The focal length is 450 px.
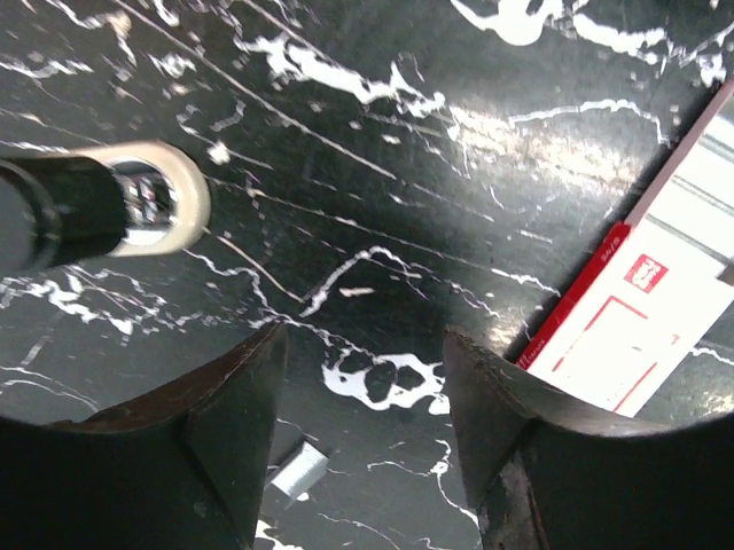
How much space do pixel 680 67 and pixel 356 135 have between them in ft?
0.319

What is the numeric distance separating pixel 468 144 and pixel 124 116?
0.113m

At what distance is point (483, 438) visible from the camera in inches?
3.98

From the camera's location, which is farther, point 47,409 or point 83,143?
point 47,409

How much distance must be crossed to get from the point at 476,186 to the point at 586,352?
64 mm

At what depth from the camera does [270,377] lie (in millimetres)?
128

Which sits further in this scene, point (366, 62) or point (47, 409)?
point (47, 409)

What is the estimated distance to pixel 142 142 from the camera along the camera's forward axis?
5.72 inches

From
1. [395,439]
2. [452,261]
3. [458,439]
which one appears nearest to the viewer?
[458,439]

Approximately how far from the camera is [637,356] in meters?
0.141

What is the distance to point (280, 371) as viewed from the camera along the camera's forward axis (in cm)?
14.3

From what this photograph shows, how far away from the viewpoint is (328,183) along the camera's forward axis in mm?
147

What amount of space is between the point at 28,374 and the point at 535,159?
20.8 centimetres

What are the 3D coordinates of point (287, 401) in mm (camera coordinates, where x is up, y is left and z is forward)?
(-47, 31, 171)

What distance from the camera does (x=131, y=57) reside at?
5.59 inches

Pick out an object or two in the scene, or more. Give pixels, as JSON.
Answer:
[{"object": "cream ring", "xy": [138, 206]}]

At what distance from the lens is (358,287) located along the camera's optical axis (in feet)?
0.511

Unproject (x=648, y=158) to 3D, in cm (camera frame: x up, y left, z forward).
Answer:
(3.7, -8.6, 13.6)
